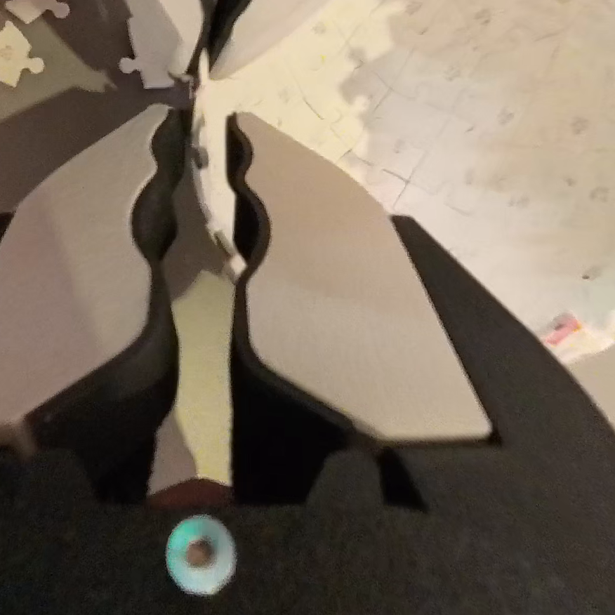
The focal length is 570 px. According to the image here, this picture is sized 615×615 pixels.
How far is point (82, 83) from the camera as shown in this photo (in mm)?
175

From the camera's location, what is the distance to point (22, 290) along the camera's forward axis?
76 mm

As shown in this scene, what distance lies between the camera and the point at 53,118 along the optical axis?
0.172m

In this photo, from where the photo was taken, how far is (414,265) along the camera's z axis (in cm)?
9.0

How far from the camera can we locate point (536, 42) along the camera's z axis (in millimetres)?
168

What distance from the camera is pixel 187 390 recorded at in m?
0.201

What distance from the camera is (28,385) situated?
66 millimetres

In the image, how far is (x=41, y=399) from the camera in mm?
66
